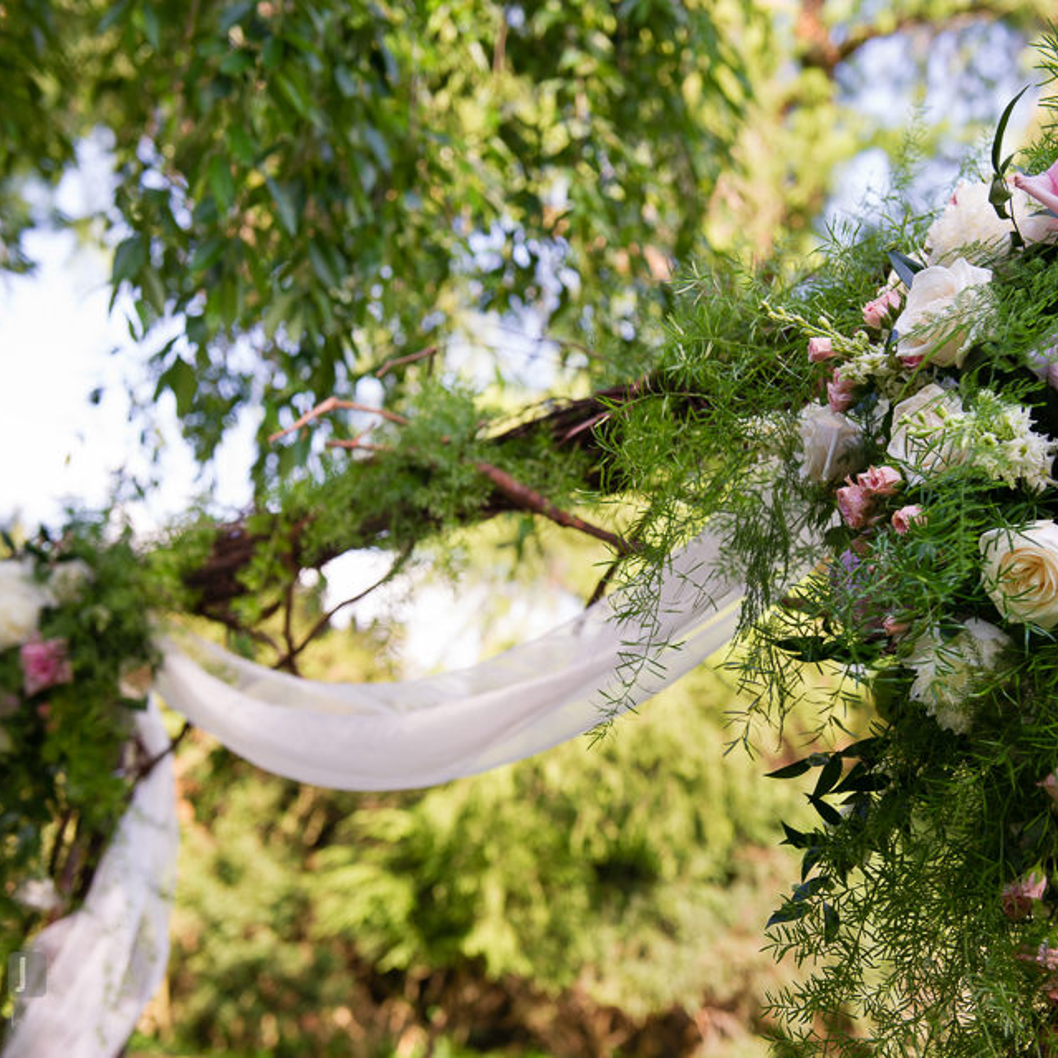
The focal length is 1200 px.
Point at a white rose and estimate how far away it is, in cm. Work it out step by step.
Location: (981, 224)
Endpoints: (926, 235), (1045, 217)
Size in pixels = sqrt((1045 - 926)^2 + (235 - 217)^2) = 120 px
True size ≈ 8.0 cm
Depth = focal length * true size / size in pixels = 1200 * 8.0 / 120 = 80.0 cm
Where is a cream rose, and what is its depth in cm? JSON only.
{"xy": [1033, 572], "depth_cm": 67.9}
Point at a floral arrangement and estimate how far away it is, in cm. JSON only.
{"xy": [28, 730], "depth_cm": 157.6}
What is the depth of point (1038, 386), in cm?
73.0
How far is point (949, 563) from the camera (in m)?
0.690
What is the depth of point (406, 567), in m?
1.348
